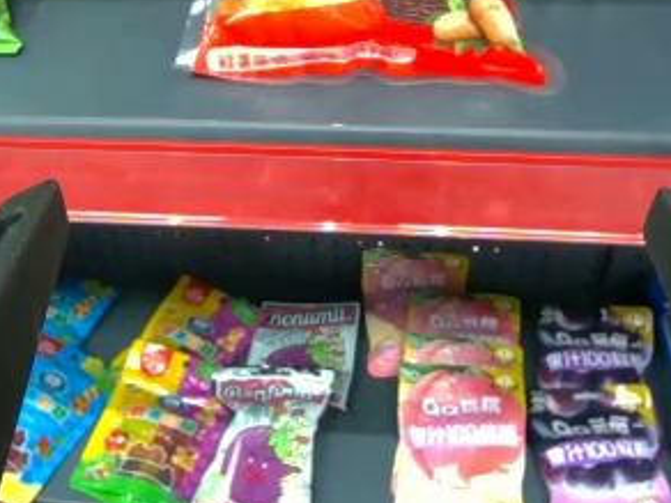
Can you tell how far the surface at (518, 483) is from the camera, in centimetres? 63.8
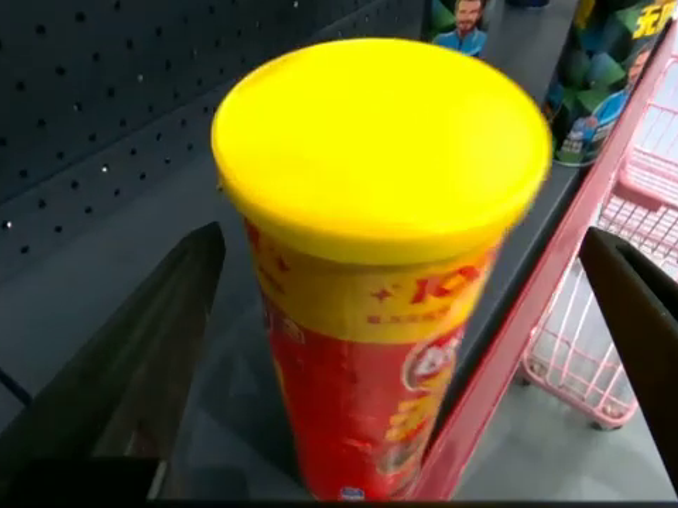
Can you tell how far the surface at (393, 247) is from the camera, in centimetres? 8.4
